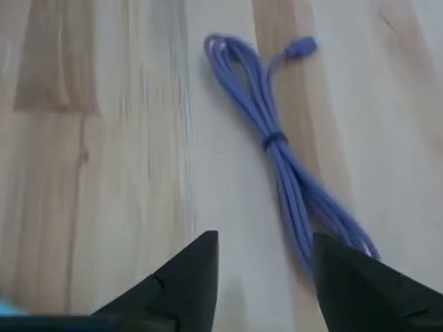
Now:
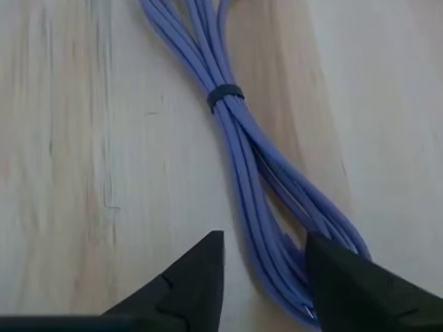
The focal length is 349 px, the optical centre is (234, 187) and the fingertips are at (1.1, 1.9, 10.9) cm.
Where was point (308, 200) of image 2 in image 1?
[335, 216]
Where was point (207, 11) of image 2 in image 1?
[262, 78]
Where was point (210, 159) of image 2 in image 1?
[262, 186]
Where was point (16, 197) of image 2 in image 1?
[126, 204]
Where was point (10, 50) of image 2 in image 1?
[118, 98]
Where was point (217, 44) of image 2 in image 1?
[269, 103]
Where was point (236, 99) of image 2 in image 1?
[285, 144]
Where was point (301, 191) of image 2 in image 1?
[328, 211]
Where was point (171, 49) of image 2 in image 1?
[235, 104]
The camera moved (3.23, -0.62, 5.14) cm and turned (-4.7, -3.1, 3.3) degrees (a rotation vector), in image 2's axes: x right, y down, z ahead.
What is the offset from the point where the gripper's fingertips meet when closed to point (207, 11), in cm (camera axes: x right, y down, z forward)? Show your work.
In image 1: (262, 78)
Lens distortion: small
Without the rotation = (262, 78) rotated by (4.7, 3.1, -3.3) degrees = (275, 43)
Shift in x = 275 - 207 = 68 px
Pixels from centre = 275 - 234 = 41 px
Depth = (focal length * move right - pixels from centre * move ahead) / shift = (349 * 3.23 - 41 * 5.14) / 68 = (1127.27 - 210.74) / 68 = 916.53 / 68 = 13.5 cm
Right of the camera = (x - centre x) * depth / focal length = (207 - 234) * 13.5 / 349 = -1.0 cm
Down from the camera = (y - centre y) * depth / focal length = (11 - 187) * 13.5 / 349 = -6.8 cm
Offset = (right, down, depth) - fingertips = (-1.0, -6.8, 13.5) - (1.1, 1.9, 10.9) = (-2.1, -8.7, 2.6) cm
Between the fingers? no
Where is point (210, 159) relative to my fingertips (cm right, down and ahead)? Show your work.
In image 1: (262, 186)
Lens distortion: small
Without the rotation = (262, 186) rotated by (4.7, 3.1, -3.3) degrees = (280, 155)
Shift in x = 280 - 210 = 70 px
Pixels from centre = 280 - 234 = 46 px
Depth = (focal length * move right - pixels from centre * move ahead) / shift = (349 * 3.23 - 46 * 5.14) / 70 = (1127.27 - 236.44) / 70 = 890.83 / 70 = 12.7 cm
Right of the camera = (x - centre x) * depth / focal length = (210 - 234) * 12.7 / 349 = -0.9 cm
Down from the camera = (y - centre y) * depth / focal length = (159 - 187) * 12.7 / 349 = -1.0 cm
Offset = (right, down, depth) - fingertips = (-0.9, -1.0, 12.7) - (1.1, 1.9, 10.9) = (-2.0, -2.9, 1.8) cm
Between the fingers? no
